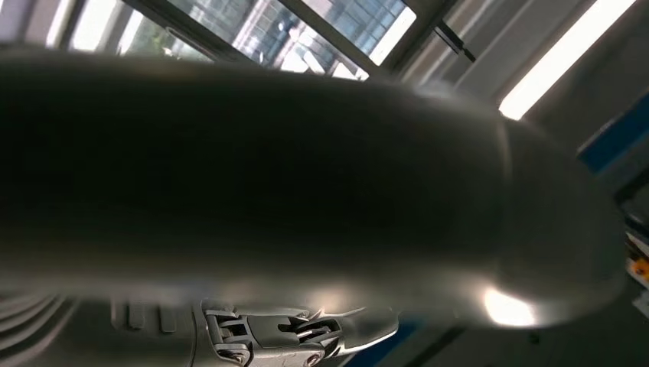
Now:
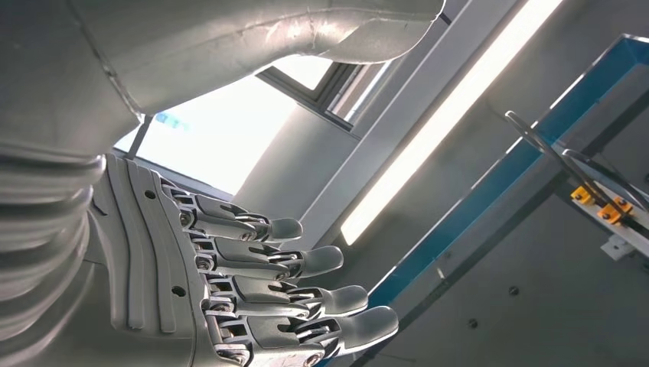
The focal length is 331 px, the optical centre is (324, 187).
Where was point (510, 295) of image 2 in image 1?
[530, 343]
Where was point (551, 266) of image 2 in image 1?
[576, 315]
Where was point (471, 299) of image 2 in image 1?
[487, 343]
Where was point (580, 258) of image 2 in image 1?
[608, 310]
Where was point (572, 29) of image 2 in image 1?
[599, 72]
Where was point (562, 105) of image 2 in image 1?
[590, 150]
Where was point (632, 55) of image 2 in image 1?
out of view
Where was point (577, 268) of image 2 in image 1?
[605, 321]
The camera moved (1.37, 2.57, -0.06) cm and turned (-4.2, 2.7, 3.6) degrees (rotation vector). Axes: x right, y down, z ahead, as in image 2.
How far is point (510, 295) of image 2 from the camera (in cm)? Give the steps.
In image 1: (530, 343)
Lens distortion: small
Corrected for the turn = (530, 343) rotated by (4.2, -2.7, -3.6) degrees = (511, 299)
Shift in y = 299 − 295 = 4 px, too small to triangulate
Depth ≈ 208.8 cm
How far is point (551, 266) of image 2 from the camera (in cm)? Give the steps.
In image 1: (576, 315)
Lens distortion: small
Corrected for the turn = (576, 315) rotated by (4.2, -2.7, -3.6) degrees = (553, 270)
Shift in y = 270 − 266 = 4 px, too small to triangulate
Depth ≈ 194.3 cm
